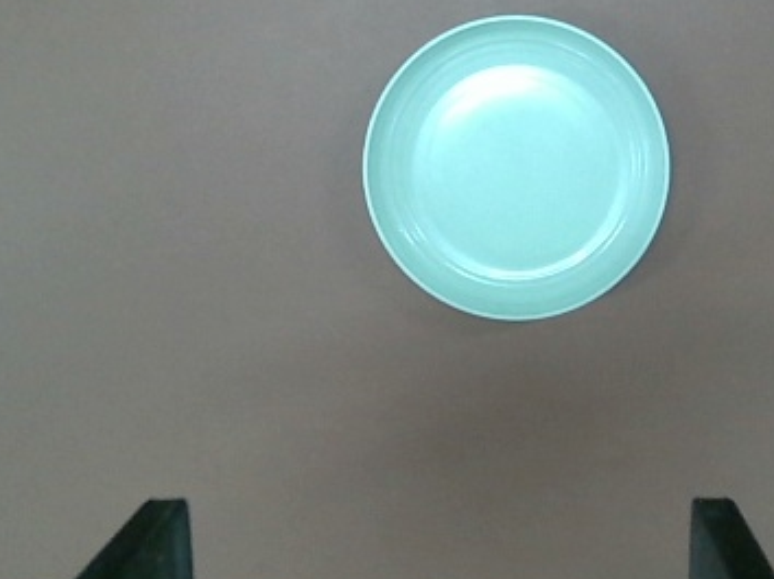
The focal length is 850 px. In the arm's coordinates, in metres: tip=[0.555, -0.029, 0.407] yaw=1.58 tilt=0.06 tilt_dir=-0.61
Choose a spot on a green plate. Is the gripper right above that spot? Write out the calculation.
Green plate: pixel (517, 169)
Where the gripper would land: (501, 209)
Error right in the picture ~ 0.011 m
Error up in the picture ~ 0.027 m
Picture right, in the arm's axes = (cos(yaw), sin(yaw)) = (cos(1.58), sin(1.58)) = (-0.009, 1.000)
Picture up, in the arm's axes = (-sin(yaw), cos(yaw)) = (-1.000, -0.009)
Move = error right * picture right + error up * picture up = 0.011 * (-0.009, 1.000) + 0.027 * (-1.000, -0.009) = (-0.027, 0.011) m
Goal = tip + move = (0.555, -0.029) + (-0.027, 0.011) = (0.528, -0.018) m
Length of the move = sqrt((-0.027)**2 + 0.011**2) = 0.029 m
Lined up (within 0.02 m)? 0.029 >= 0.02, so no
